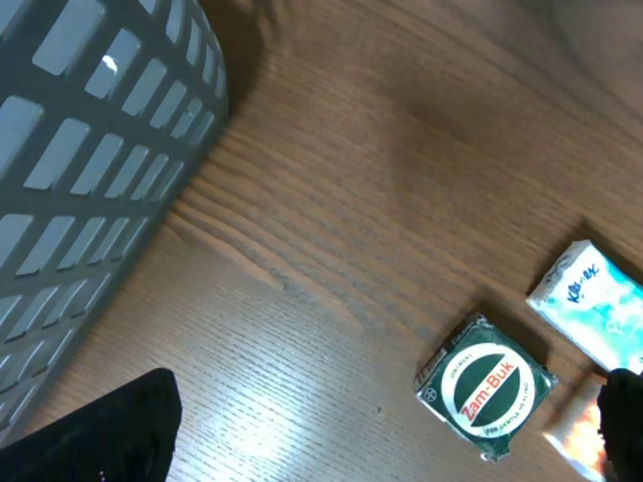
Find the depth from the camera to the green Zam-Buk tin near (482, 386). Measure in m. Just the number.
0.261
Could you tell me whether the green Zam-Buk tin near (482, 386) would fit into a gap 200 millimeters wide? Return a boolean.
True
